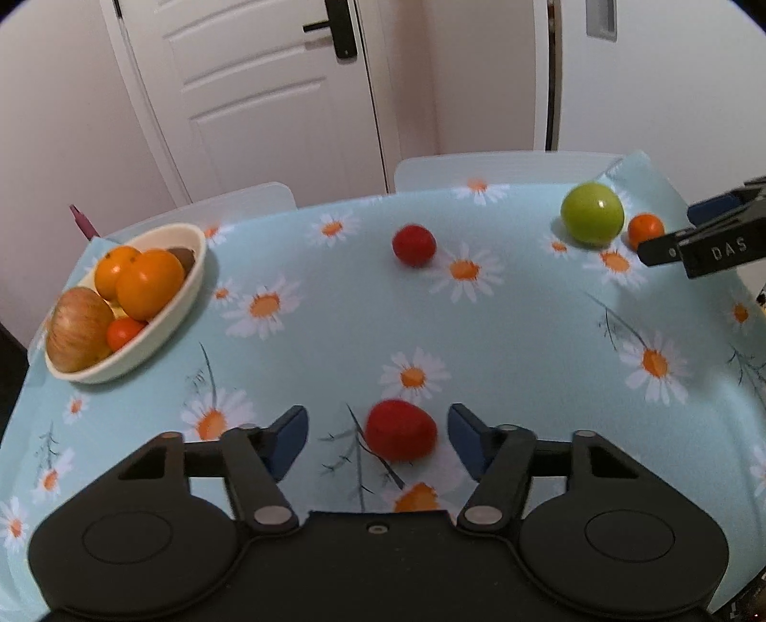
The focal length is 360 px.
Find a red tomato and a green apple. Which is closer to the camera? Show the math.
Red tomato: pixel (400, 430), depth ≈ 16.4 cm
Green apple: pixel (591, 210), depth ≈ 23.7 cm
Compare the depths: 16.4 < 23.7
Closer to the camera: red tomato
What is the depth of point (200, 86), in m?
0.885
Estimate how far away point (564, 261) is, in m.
0.258
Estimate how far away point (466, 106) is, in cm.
64.4
